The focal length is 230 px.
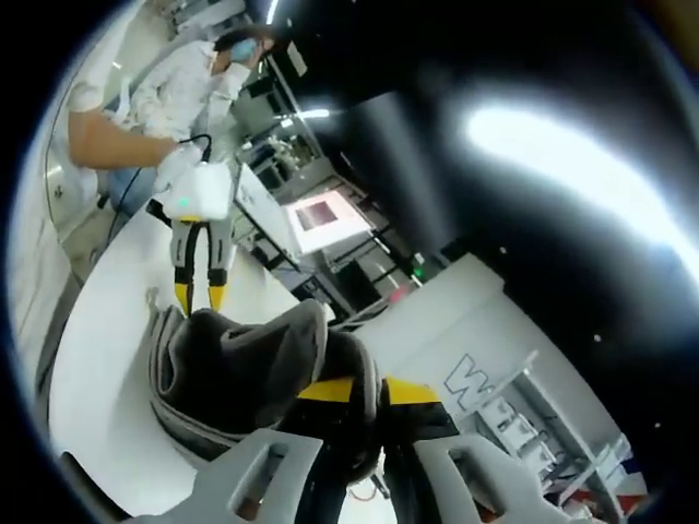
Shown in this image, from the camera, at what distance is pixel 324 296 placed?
2450mm

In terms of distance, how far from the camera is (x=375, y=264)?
4.305 m

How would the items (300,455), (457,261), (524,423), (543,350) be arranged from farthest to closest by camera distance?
1. (457,261)
2. (543,350)
3. (524,423)
4. (300,455)

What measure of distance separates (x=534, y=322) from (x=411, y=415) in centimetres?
319.6

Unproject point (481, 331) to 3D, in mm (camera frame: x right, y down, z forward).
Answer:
(1454, 747, 2541)

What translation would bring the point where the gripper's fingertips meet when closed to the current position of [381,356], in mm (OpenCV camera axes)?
(209, 987, 2562)

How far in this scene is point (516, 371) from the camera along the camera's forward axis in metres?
1.625

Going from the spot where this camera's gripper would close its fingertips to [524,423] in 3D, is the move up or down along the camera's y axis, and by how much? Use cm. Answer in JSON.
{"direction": "down", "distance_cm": 127.9}

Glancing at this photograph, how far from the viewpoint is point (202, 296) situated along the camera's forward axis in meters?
0.325

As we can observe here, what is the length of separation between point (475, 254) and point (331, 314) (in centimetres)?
270.9

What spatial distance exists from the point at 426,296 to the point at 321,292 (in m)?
1.332

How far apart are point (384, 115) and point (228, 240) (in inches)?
27.47

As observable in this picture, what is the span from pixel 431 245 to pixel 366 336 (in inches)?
93.35

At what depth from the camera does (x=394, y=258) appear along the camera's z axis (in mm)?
4251

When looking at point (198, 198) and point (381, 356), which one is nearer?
point (198, 198)

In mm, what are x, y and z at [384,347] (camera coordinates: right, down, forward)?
(261, 939, 2722)

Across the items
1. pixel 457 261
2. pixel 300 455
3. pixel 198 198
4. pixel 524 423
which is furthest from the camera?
pixel 457 261

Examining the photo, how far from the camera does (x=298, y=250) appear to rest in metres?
0.621

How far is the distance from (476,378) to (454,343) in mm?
528

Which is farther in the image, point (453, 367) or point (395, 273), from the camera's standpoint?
point (395, 273)

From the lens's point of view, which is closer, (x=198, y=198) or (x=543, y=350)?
(x=198, y=198)

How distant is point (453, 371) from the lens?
7.930ft

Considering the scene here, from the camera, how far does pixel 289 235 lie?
67.4 cm

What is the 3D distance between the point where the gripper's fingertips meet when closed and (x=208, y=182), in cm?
21.6

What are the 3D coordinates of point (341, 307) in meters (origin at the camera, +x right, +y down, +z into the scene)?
(-0.264, 0.430, 2.714)

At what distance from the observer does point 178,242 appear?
0.210m

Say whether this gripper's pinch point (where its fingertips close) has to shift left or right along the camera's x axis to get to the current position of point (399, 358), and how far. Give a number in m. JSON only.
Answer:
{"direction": "right", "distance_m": 0.417}
